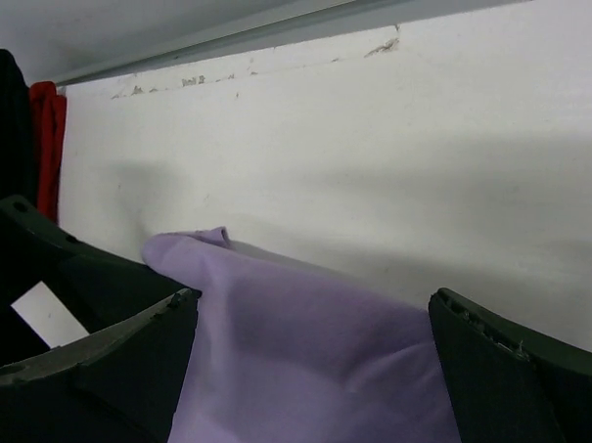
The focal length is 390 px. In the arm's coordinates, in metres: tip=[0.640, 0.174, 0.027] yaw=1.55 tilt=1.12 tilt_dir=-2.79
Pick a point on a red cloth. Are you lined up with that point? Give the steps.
Red cloth: pixel (49, 107)
Where the gripper would land if it went straight down: (339, 297)
Error right in the picture ≈ -0.354 m
Error up in the picture ≈ 0.197 m
Picture right, in the arm's axes = (cos(yaw), sin(yaw)) = (cos(1.55), sin(1.55)) = (0.021, 1.000)
Picture up, in the arm's axes = (-sin(yaw), cos(yaw)) = (-1.000, 0.021)
Move = error right × picture right + error up × picture up = -0.354 × (0.021, 1.000) + 0.197 × (-1.000, 0.021) = (-0.204, -0.350) m
New position = tip + move = (0.640, 0.174) + (-0.204, -0.350) = (0.436, -0.176) m
Length of the move = √((-0.204)² + (-0.350)²) = 0.405 m
Lined up (within 0.02 m)? 0.405 ≥ 0.02, so no
